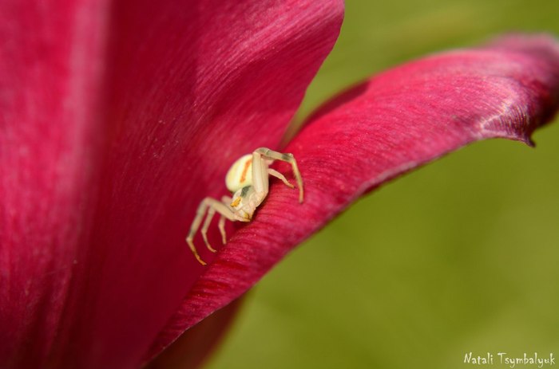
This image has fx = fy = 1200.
<question>How far is the crab spider at (x=243, y=194) from me, looking through this camera?</question>
<answer>About 5.2 inches</answer>
<question>Which of these two is further from the camera: the point at (x=150, y=225), the point at (x=86, y=62)?</question>
<answer>The point at (x=150, y=225)</answer>
<question>Depth reading at the point at (x=278, y=84)?</question>
<answer>About 5.2 inches</answer>
<question>The point at (x=218, y=1) is less than 10 inches from camera, true? Return a boolean.</question>
<answer>True</answer>
